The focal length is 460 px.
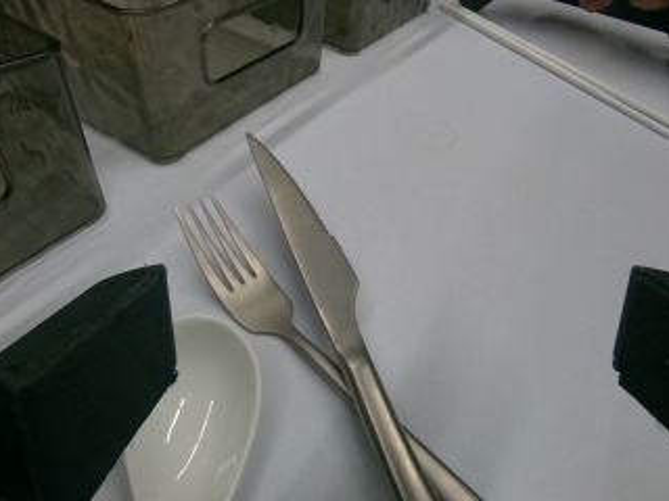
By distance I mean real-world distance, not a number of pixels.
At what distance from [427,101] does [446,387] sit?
8.37 inches

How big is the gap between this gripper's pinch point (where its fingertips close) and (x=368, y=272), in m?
0.094

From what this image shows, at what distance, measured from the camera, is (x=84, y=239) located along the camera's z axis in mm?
202

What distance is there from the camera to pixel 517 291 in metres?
0.209

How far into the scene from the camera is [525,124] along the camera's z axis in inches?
12.21

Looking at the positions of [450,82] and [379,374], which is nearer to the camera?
[379,374]

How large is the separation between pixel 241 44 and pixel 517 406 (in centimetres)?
30.3

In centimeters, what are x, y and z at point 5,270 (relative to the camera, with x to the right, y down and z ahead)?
(-12.9, 0.8, 18.2)

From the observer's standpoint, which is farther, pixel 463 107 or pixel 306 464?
pixel 463 107

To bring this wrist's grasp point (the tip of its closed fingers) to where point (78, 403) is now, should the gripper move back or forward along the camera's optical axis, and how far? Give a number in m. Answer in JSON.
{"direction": "back", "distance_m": 0.051}

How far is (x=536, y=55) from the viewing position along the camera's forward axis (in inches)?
15.10

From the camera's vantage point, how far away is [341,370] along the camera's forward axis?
0.551 feet

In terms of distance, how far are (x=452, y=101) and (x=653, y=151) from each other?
0.474 feet

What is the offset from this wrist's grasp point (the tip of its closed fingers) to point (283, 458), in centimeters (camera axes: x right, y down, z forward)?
(-3.1, 6.1, 3.7)

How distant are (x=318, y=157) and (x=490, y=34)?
0.253 meters

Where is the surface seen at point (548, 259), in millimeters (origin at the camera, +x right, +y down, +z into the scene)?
(109, 5, 225)

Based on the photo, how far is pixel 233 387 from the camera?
0.511 feet

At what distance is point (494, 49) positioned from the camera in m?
0.385

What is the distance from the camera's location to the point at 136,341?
74mm

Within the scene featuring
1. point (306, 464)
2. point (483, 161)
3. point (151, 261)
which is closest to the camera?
point (306, 464)

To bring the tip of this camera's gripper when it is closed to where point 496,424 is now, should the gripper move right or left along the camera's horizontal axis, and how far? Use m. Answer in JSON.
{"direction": "right", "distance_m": 0.046}

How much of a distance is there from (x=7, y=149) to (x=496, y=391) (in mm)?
198

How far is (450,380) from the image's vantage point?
17.5 cm

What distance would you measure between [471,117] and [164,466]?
27.0cm

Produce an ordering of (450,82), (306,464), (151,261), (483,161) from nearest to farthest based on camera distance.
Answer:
(306,464), (151,261), (483,161), (450,82)

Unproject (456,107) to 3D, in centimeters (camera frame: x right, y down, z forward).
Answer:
(8.6, -10.0, 31.4)

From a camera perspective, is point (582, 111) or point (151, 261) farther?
point (582, 111)
